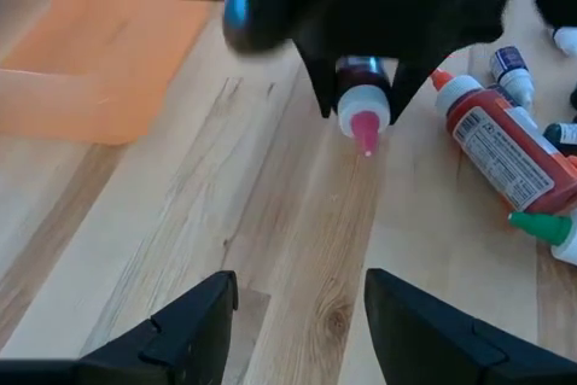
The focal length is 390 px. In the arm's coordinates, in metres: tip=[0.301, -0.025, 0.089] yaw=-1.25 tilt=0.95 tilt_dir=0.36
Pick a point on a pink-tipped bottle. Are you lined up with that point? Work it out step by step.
Pink-tipped bottle: pixel (361, 76)
Where the gripper would land if lowered vertically: (297, 374)
Error right in the image ≈ 0.039 m
Error up in the image ≈ 0.134 m
Image right, in the arm's axes = (cos(yaw), sin(yaw)) = (cos(-1.25), sin(-1.25)) = (0.315, -0.949)
Image up, in the arm's axes = (-sin(yaw), cos(yaw)) = (0.949, 0.315)
Move = error right * image right + error up * image up = 0.039 * (0.315, -0.949) + 0.134 * (0.949, 0.315) = (0.139, 0.005) m
Target = tip + move = (0.301, -0.025) + (0.139, 0.005) = (0.440, -0.020) m
Distance to move = sqrt(0.139^2 + 0.005^2) = 0.139 m
Lined up (within 0.02 m)? 0.139 >= 0.02, so no
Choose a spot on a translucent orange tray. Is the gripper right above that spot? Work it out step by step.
Translucent orange tray: pixel (76, 85)
Where the gripper would land if lowered vertically: (297, 374)
Error right in the image ≈ -0.123 m
Error up in the image ≈ 0.147 m
Image right, in the arm's axes = (cos(yaw), sin(yaw)) = (cos(-1.25), sin(-1.25)) = (0.315, -0.949)
Image up, in the arm's axes = (-sin(yaw), cos(yaw)) = (0.949, 0.315)
Move = error right * image right + error up * image up = -0.123 * (0.315, -0.949) + 0.147 * (0.949, 0.315) = (0.101, 0.163) m
Target = tip + move = (0.301, -0.025) + (0.101, 0.163) = (0.402, 0.138) m
Distance to move = sqrt(0.101^2 + 0.163^2) = 0.192 m
Lined up (within 0.02 m)? 0.192 >= 0.02, so no
